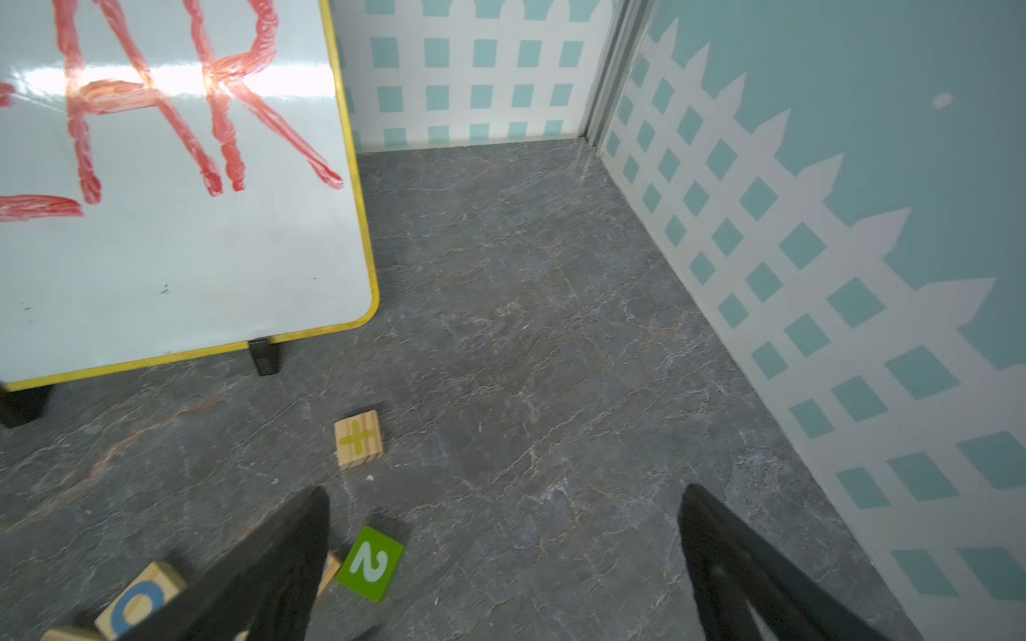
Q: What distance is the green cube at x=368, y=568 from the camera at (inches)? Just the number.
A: 8.6
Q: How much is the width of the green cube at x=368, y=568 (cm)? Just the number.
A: 2.9
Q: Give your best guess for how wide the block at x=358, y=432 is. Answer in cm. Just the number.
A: 3.0
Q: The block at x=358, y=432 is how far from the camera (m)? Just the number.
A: 0.260
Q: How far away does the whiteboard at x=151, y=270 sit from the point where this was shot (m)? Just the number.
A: 0.242
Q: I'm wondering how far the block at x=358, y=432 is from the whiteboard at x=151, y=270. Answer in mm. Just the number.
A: 172
